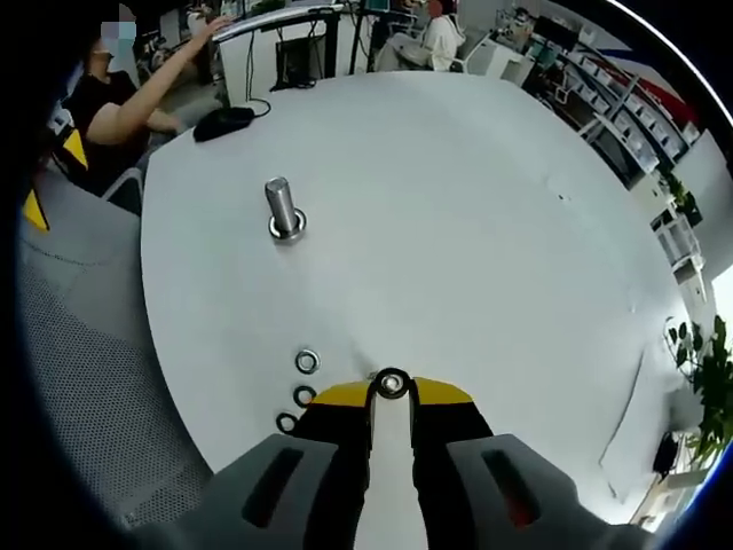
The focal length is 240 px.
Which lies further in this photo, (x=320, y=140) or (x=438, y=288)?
(x=320, y=140)

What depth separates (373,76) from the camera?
0.428 m

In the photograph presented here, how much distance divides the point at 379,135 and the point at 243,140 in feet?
0.676

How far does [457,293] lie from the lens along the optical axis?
220 millimetres

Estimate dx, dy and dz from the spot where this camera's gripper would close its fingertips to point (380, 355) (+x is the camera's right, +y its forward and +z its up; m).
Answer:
(-0.010, 0.061, -0.011)

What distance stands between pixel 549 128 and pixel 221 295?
83.6cm

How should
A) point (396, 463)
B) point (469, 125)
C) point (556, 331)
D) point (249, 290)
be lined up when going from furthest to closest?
1. point (469, 125)
2. point (556, 331)
3. point (249, 290)
4. point (396, 463)

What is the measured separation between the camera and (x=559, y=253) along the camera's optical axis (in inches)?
10.47

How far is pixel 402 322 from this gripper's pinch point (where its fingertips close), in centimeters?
7.6

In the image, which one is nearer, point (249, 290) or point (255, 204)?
point (249, 290)

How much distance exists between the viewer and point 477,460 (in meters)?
0.047

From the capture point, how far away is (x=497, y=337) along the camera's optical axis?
0.678 feet

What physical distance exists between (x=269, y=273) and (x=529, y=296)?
26.8 centimetres

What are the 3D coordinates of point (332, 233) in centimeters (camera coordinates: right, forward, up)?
(-4.5, 23.0, 4.0)

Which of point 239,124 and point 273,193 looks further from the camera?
point 239,124

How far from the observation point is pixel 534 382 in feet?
0.626

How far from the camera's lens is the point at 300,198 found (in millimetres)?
243

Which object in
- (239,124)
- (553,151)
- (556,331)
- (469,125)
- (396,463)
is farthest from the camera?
(553,151)

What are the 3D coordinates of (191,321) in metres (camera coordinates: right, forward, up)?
(-0.175, 0.173, -0.044)

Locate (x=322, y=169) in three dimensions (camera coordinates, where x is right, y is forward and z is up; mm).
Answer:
(-69, 266, 126)

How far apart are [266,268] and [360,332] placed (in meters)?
0.103

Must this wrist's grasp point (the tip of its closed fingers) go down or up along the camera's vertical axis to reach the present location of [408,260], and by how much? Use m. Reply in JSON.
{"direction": "up", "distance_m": 0.068}

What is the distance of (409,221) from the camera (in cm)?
24.7

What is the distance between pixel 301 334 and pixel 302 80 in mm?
492

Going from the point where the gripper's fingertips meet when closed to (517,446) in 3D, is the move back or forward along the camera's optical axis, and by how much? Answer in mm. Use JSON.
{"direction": "back", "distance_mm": 77}

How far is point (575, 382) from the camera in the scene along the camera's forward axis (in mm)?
193

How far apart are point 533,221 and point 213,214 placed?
15.90 inches
